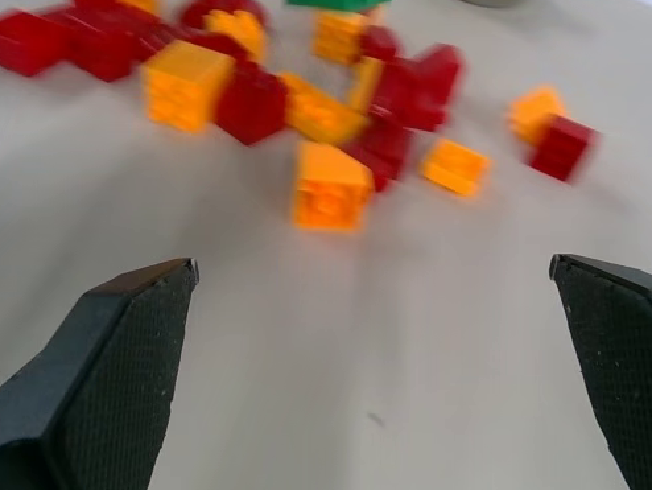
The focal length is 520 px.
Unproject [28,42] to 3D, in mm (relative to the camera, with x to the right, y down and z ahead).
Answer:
(-155, -105, 277)

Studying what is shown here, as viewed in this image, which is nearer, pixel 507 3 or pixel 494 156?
pixel 494 156

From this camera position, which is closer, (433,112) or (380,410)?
(380,410)

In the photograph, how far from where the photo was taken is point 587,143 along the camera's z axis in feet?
0.98

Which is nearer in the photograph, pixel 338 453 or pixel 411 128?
pixel 338 453

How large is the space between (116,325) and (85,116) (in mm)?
242

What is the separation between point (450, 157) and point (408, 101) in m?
0.05

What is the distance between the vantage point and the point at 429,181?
29.2cm

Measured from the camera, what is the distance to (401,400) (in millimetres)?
193

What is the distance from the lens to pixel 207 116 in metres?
0.29

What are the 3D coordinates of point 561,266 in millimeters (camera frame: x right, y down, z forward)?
(46, 4, 99)

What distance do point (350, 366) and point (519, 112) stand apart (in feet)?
0.73

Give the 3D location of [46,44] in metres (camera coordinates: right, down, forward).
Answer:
(-0.151, -0.108, 0.287)

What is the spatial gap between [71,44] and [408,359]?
9.94 inches

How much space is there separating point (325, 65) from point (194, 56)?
0.342ft

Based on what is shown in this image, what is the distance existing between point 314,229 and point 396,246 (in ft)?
0.13

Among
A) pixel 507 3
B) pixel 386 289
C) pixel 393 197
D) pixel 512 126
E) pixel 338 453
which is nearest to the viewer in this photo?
pixel 338 453

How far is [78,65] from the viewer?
30.3cm

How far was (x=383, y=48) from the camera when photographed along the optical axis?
33.2 centimetres

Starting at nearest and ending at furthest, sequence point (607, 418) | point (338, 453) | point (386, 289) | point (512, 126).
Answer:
point (607, 418), point (338, 453), point (386, 289), point (512, 126)

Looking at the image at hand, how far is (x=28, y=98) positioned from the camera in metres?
0.28

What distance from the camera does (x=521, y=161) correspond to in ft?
1.05

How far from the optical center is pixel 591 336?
3.45 inches
